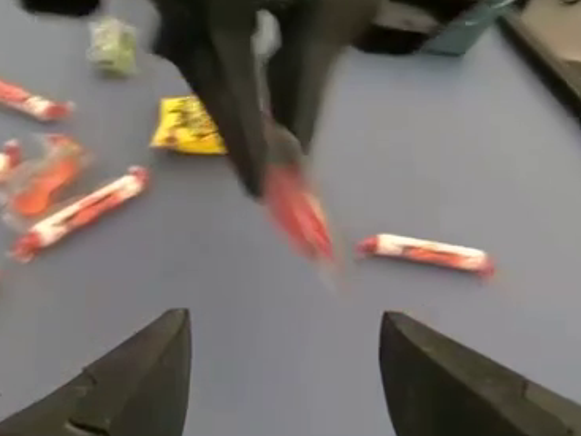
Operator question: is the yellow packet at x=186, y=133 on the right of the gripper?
nope
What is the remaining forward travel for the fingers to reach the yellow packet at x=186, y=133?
8.8 in
